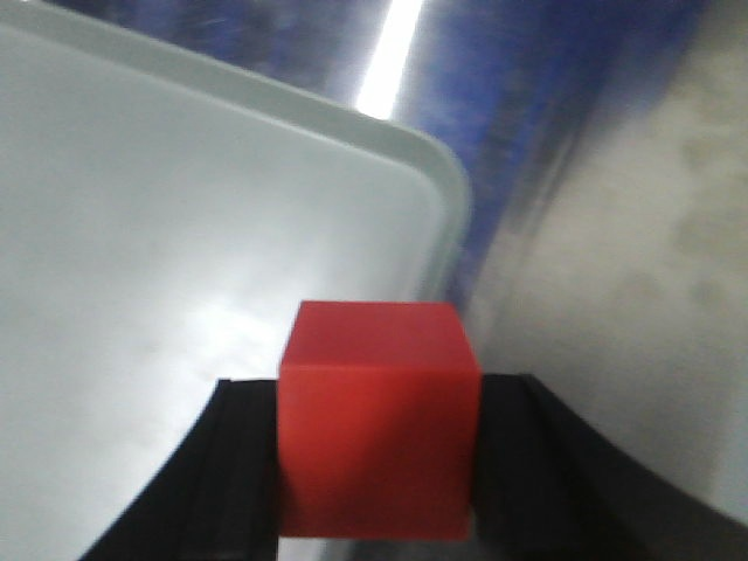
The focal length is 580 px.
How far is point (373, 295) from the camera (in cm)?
23.8
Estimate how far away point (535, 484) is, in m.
0.09
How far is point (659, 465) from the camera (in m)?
0.24
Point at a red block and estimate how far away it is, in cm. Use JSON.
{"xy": [380, 382], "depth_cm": 9.7}
